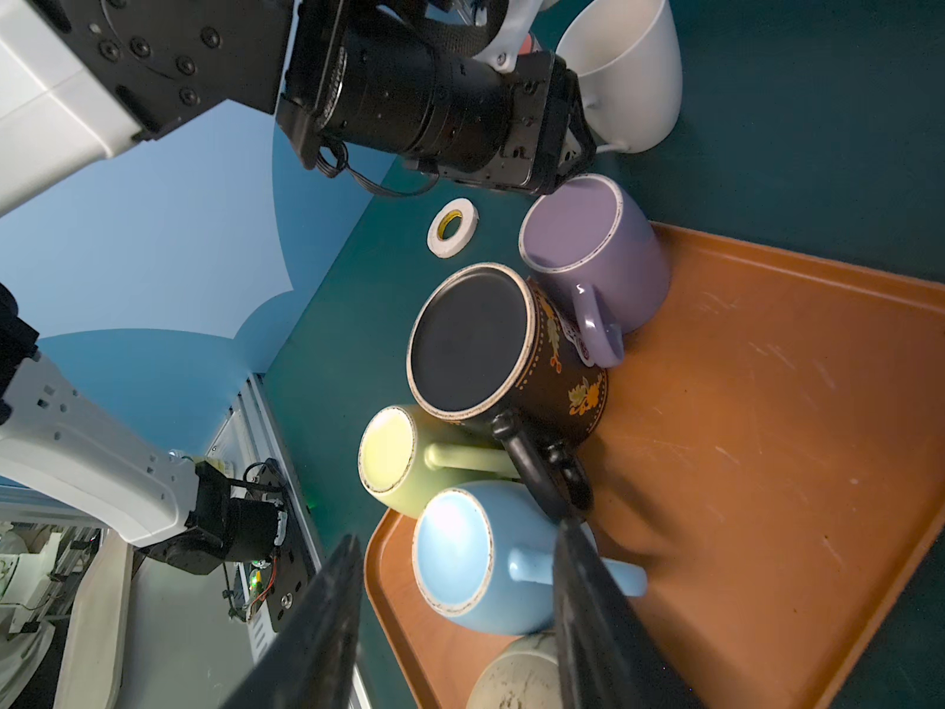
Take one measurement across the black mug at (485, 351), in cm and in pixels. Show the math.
Real size ≈ 14.5 cm
Edge pixels: (427, 301), (586, 437)
Size in pixels = √((586 − 427)² + (437 − 301)²) = 209 px
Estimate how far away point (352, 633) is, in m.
0.09
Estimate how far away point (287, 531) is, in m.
0.47
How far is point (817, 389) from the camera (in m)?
0.22
